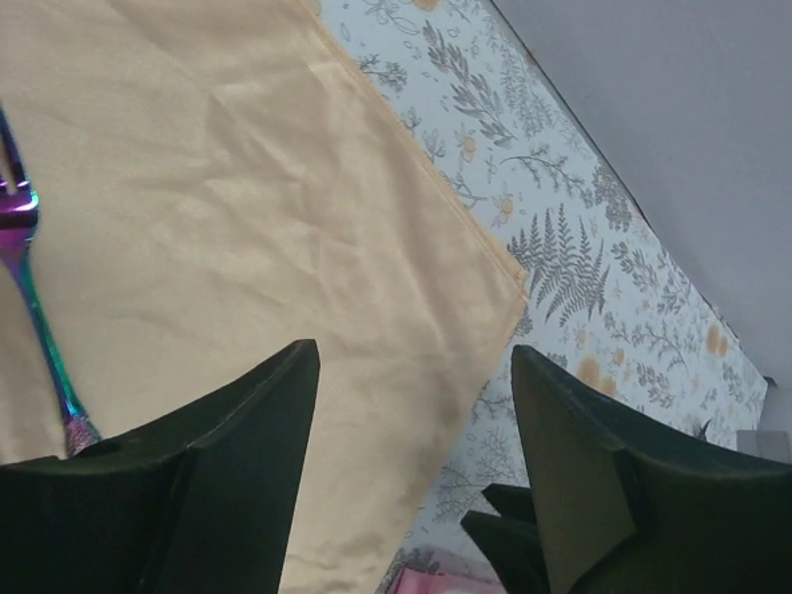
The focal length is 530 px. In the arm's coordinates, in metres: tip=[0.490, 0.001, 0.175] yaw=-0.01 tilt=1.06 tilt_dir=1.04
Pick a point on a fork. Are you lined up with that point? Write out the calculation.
Fork: pixel (19, 199)
Where the gripper would land, going straight down: (213, 322)
Error right in the image ≈ -0.079 m
Error up in the image ≈ 0.053 m
Image right, in the arm's axes = (cos(yaw), sin(yaw)) = (cos(-0.01), sin(-0.01)) = (1.000, -0.010)
Image up, in the arm's axes = (-sin(yaw), cos(yaw)) = (0.010, 1.000)
Move = error right × image right + error up × image up = -0.079 × (1.000, -0.010) + 0.053 × (0.010, 1.000) = (-0.078, 0.054) m
Goal = tip + move = (0.490, 0.001) + (-0.078, 0.054) = (0.412, 0.055) m
Length of the move = √((-0.078)² + 0.054²) = 0.095 m
Lined up (within 0.02 m)? 0.095 ≥ 0.02, so no
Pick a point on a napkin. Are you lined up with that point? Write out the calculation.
Napkin: pixel (242, 206)
Where the gripper would land, going straight down: (213, 322)
Error right in the image ≈ 0.014 m
Error up in the image ≈ 0.059 m
Image right, in the arm's axes = (cos(yaw), sin(yaw)) = (cos(-0.01), sin(-0.01)) = (1.000, -0.010)
Image up, in the arm's axes = (-sin(yaw), cos(yaw)) = (0.010, 1.000)
Move = error right × image right + error up × image up = 0.014 × (1.000, -0.010) + 0.059 × (0.010, 1.000) = (0.015, 0.059) m
Goal = tip + move = (0.490, 0.001) + (0.015, 0.059) = (0.505, 0.060) m
Length of the move = √(0.015² + 0.059²) = 0.061 m
Lined up (within 0.02 m)? 0.061 ≥ 0.02, so no
